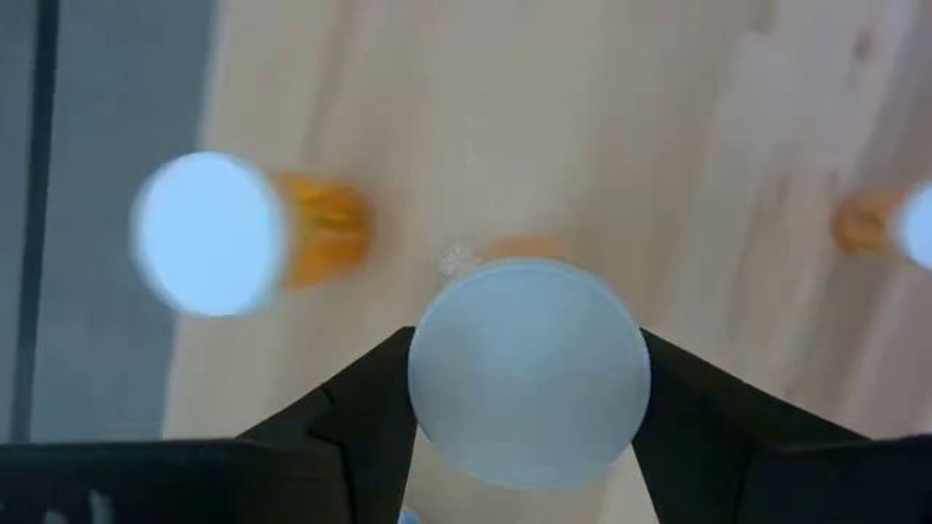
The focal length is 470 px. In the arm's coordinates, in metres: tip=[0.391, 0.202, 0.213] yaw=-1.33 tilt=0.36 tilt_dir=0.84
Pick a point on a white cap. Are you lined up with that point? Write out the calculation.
White cap: pixel (436, 435)
Spot straight below the gripper: (514, 350)
Error right in the picture ~ -0.013 m
Error up in the picture ~ -0.012 m
Picture right, in the arm's axes = (cos(yaw), sin(yaw)) = (cos(-1.33), sin(-1.33)) = (0.238, -0.971)
Picture up, in the arm's axes = (-sin(yaw), cos(yaw)) = (0.971, 0.238)
Move = error right * picture right + error up * picture up = -0.013 * (0.238, -0.971) + (-0.012) * (0.971, 0.238) = (-0.015, 0.010) m
New position = tip + move = (0.391, 0.202) + (-0.015, 0.010) = (0.376, 0.212) m
Distance to move = sqrt((-0.015)**2 + 0.010**2) = 0.018 m
Lined up (within 0.02 m)? 0.018 < 0.02, so yes
